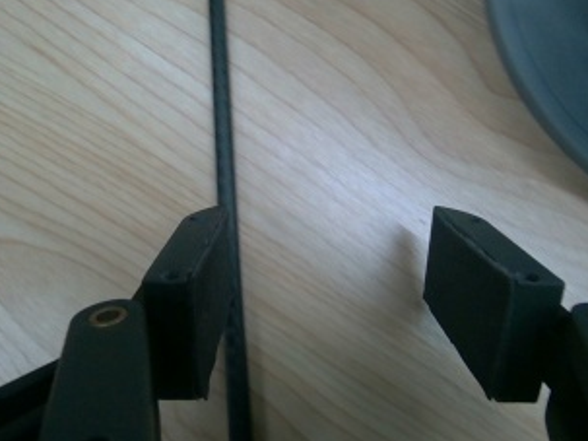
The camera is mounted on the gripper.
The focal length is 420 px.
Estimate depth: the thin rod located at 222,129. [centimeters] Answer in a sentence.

That's 12.1 centimetres.

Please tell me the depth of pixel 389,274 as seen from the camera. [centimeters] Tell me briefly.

11.5 centimetres.

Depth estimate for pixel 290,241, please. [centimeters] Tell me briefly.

About 11.7 centimetres.

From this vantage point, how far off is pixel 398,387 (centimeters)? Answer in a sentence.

I'd estimate 11.1 centimetres.

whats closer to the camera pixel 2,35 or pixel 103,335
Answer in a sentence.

Pixel 103,335 is closer to the camera.

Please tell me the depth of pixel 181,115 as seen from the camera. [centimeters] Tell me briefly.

Approximately 12.2 centimetres.

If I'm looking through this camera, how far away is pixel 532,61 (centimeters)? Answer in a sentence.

I'd say 12.2 centimetres.

